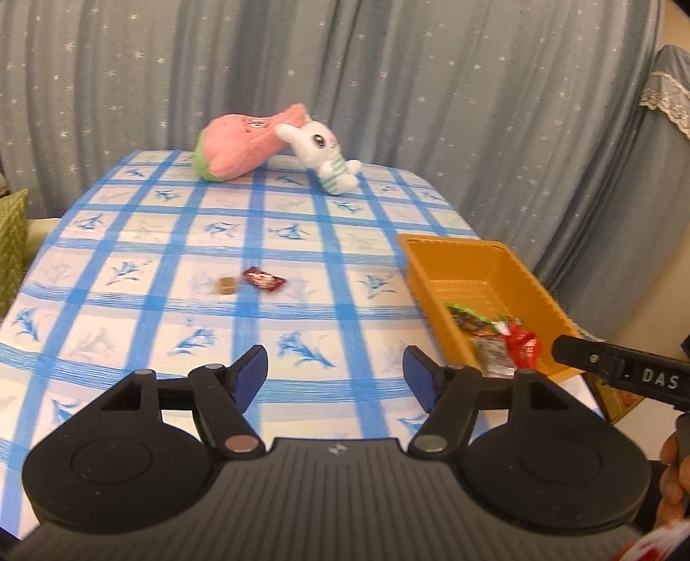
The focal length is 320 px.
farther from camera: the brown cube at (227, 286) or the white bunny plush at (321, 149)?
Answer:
white bunny plush
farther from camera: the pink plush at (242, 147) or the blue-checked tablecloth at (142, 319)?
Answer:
pink plush
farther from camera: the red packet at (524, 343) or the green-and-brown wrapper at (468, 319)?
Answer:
green-and-brown wrapper
